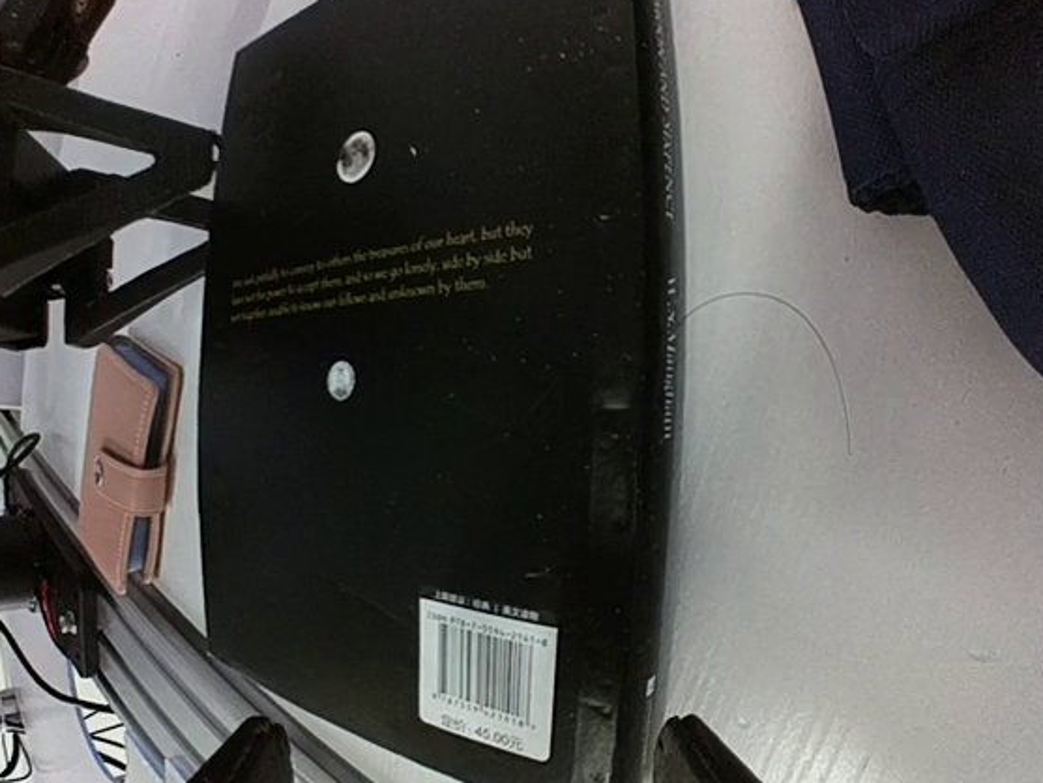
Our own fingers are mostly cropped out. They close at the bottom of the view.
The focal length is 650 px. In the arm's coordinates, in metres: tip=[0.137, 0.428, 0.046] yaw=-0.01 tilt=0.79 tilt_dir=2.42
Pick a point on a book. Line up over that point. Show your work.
Book: pixel (405, 424)
Going straight down, the gripper lands at: (593, 688)
Error right in the image ≈ -0.047 m
Error up in the image ≈ 0.053 m
Image right, in the arm's axes = (cos(yaw), sin(yaw)) = (cos(-0.01), sin(-0.01)) = (1.000, -0.010)
Image up, in the arm's axes = (-sin(yaw), cos(yaw)) = (0.010, 1.000)
Move = error right · image right + error up · image up = -0.047 · (1.000, -0.010) + 0.053 · (0.010, 1.000) = (-0.046, 0.053) m
New position = tip + move = (0.137, 0.428) + (-0.046, 0.053) = (0.091, 0.481) m
Length of the move = √((-0.046)² + 0.053²) = 0.070 m
Lined up before the move (within 0.02 m)? 0.070 ≥ 0.02, so no
